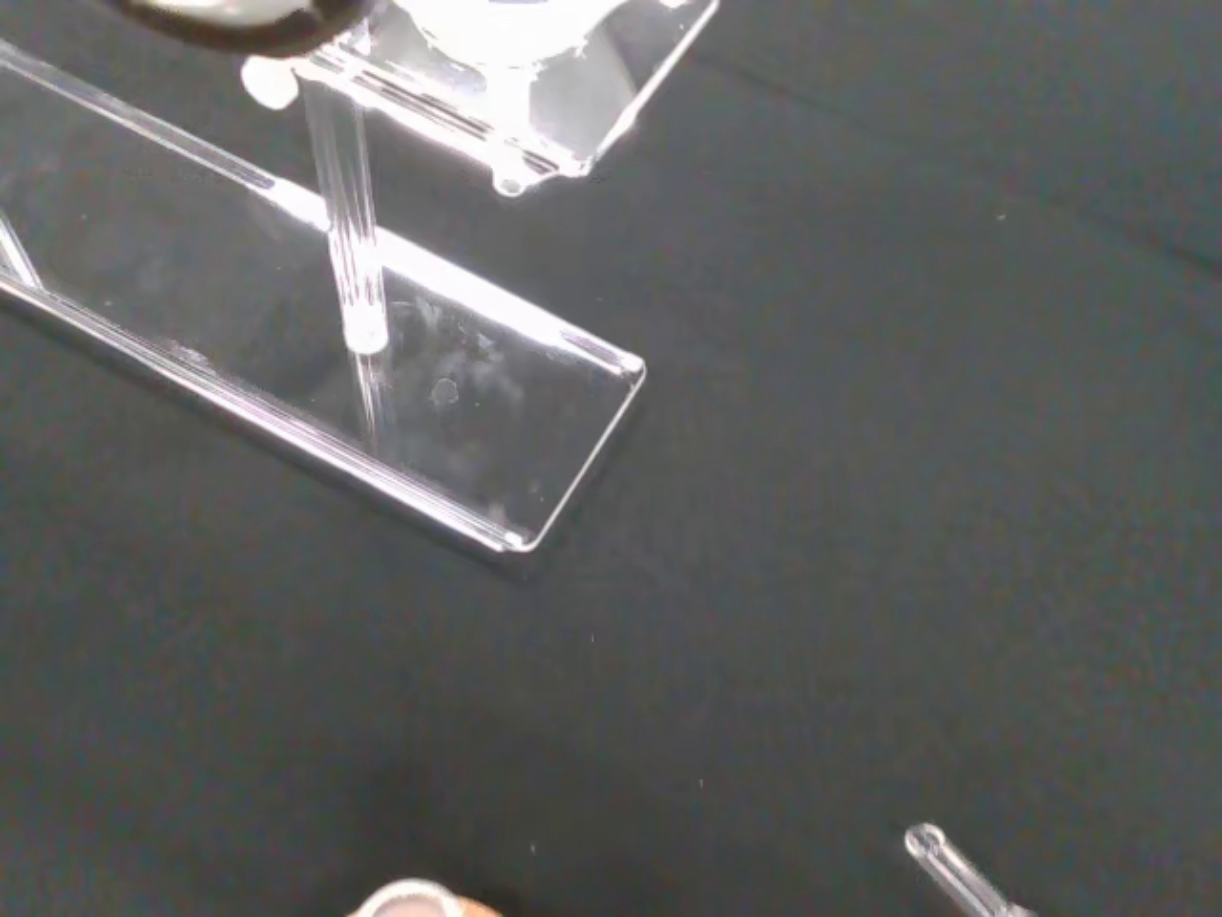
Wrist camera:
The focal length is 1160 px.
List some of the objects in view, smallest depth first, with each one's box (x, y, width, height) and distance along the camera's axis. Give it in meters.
clear glass tube: [304, 80, 86, 275], 0.350 m
clear glass tube: [905, 823, 126, 94], 0.377 m
clear acrylic stand: [0, 42, 645, 510], 0.447 m

